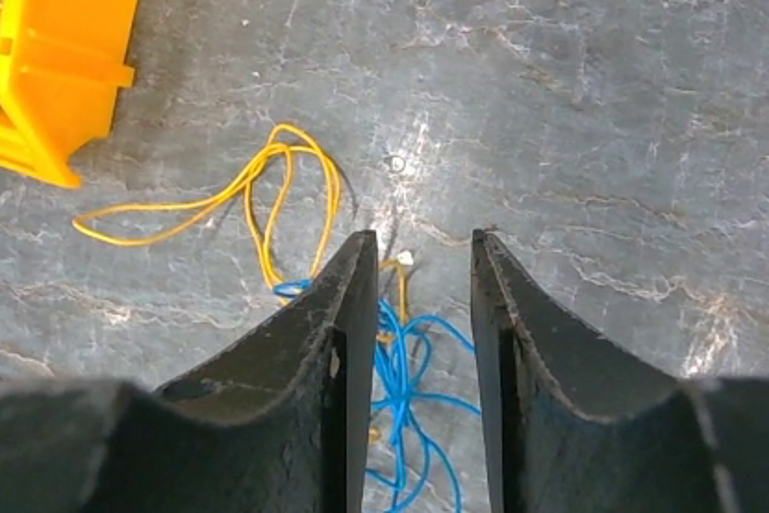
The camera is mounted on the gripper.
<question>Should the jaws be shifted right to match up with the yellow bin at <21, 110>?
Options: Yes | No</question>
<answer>No</answer>
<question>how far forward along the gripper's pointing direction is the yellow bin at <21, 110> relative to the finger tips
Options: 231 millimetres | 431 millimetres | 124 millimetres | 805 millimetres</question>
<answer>124 millimetres</answer>
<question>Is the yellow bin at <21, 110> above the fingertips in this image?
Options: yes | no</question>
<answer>yes</answer>
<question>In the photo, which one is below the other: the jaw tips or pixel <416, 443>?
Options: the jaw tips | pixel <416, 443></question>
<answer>pixel <416, 443></answer>
